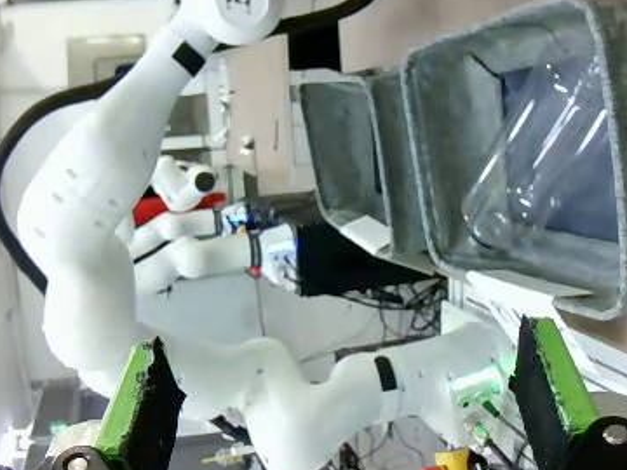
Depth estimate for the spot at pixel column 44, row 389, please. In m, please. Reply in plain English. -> Somewhere near 4.777 metres.
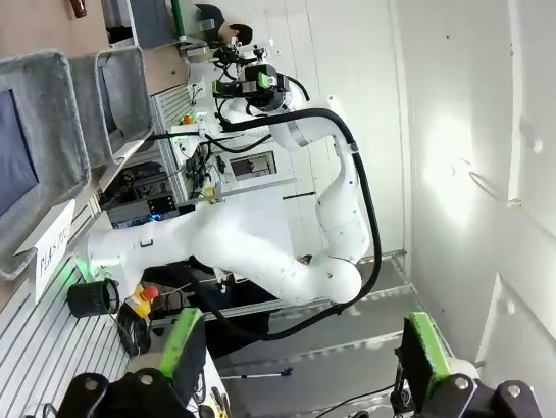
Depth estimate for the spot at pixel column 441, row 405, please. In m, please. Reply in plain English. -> Somewhere near 0.081 metres.
